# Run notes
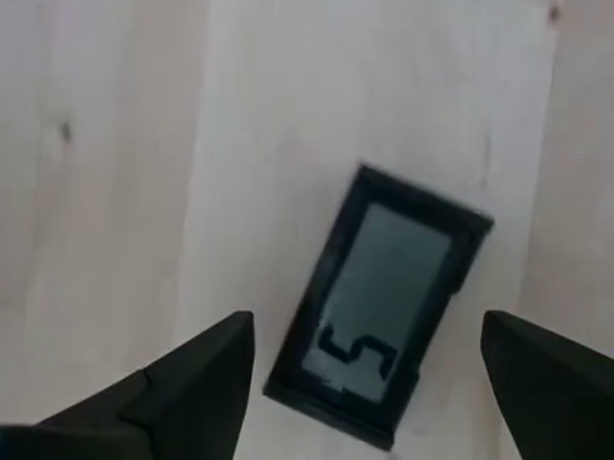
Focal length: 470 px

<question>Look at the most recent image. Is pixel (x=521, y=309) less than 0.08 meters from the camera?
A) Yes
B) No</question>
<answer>B)</answer>
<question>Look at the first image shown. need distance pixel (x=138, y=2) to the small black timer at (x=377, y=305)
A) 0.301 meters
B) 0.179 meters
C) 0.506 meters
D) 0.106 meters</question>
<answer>D)</answer>
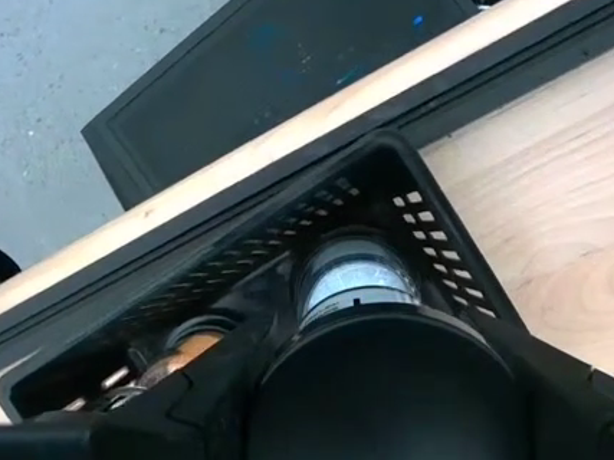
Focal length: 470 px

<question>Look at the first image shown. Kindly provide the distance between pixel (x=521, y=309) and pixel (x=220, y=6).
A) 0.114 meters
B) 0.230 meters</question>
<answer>A)</answer>
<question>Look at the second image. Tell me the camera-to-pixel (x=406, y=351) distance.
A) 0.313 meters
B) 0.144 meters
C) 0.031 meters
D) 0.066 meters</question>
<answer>D)</answer>
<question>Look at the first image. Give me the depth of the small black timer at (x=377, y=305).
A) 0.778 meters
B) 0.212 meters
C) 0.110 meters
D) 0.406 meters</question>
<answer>C)</answer>
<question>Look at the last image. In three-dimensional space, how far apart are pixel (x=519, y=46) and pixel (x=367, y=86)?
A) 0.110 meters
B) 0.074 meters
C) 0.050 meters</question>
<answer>C)</answer>
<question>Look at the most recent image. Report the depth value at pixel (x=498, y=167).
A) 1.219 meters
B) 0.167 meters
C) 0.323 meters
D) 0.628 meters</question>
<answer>B)</answer>
